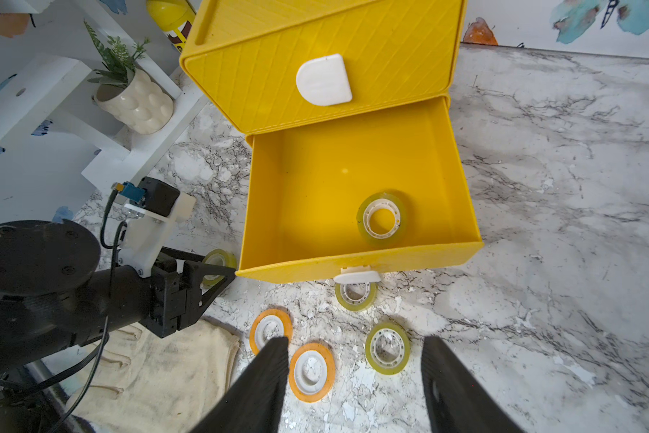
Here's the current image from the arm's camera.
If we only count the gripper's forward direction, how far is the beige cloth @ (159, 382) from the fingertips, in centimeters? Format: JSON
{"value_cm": 12.1}
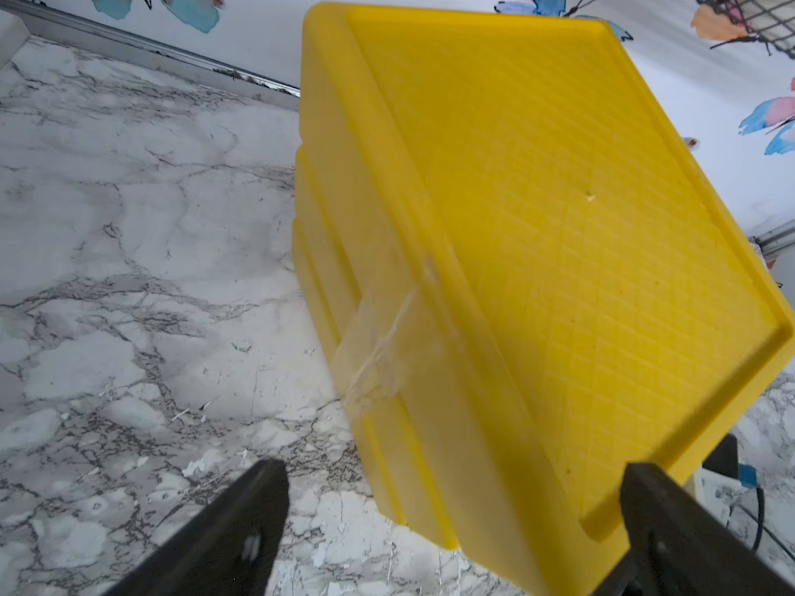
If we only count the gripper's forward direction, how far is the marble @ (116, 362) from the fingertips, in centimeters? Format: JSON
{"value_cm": 13.9}
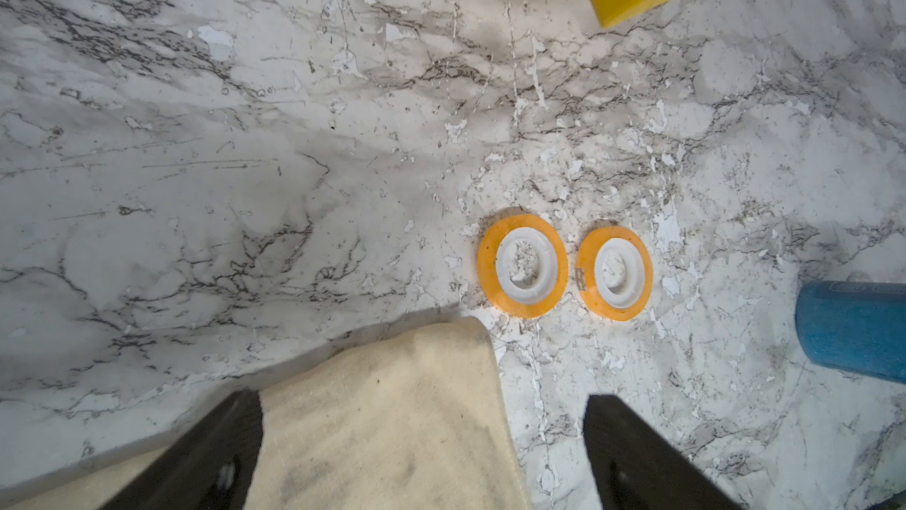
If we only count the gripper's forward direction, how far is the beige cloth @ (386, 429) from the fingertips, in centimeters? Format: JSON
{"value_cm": 4.6}
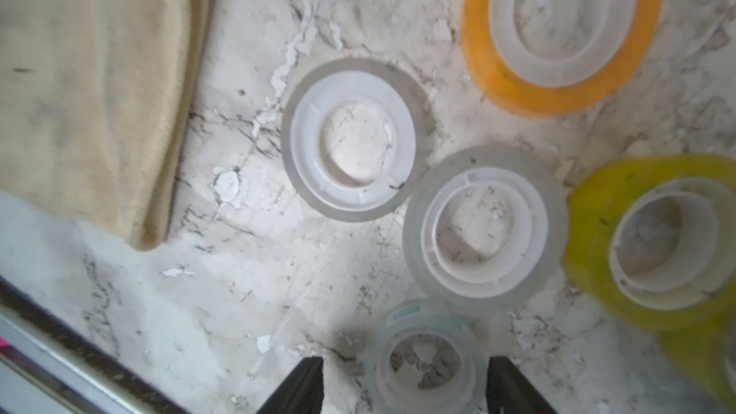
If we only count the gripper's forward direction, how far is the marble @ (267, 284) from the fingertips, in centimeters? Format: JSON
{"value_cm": 2.0}
